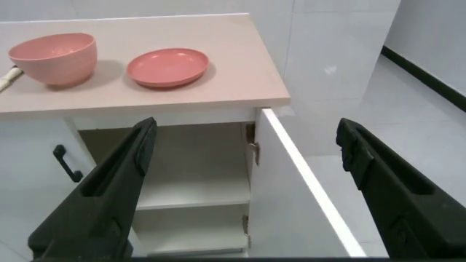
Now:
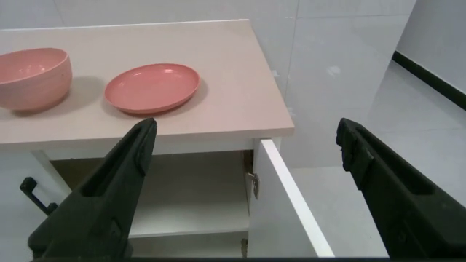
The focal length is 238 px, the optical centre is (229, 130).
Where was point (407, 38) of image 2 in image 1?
[399, 36]
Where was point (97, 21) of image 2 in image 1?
[109, 14]
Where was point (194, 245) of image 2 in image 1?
[198, 223]
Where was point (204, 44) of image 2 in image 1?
[210, 34]
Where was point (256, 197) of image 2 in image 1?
[257, 164]
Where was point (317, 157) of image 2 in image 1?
[312, 147]
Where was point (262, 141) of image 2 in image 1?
[263, 110]
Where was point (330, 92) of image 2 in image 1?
[324, 83]
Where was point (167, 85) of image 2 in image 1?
[179, 66]
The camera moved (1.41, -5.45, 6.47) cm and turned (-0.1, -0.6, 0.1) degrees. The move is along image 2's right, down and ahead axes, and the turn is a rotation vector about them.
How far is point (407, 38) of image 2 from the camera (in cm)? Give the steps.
In image 1: (399, 36)
Lens distortion: small
Without the rotation = (399, 36) rotated by (0.1, 0.6, -0.1) degrees = (403, 35)
Disparity in x = 403 − 407 = -4 px, too small to triangulate
Estimated depth ≈ 173.5 cm
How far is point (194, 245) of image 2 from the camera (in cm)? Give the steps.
In image 1: (198, 223)
Lens distortion: small
Without the rotation = (198, 223) rotated by (0.1, 0.6, -0.1) degrees = (201, 222)
Disparity in y = 222 − 245 = -23 px
Pixels from centre = 222 − 130 = 92 px
Depth = (focal length × move down − pixels from centre × move ahead) ÷ disparity = (238 × (-5.45) − 92 × 6.47) ÷ (-23) = (-1297.1 − 595.24) ÷ (-23) = -1892.34 ÷ (-23) = 82.3 cm
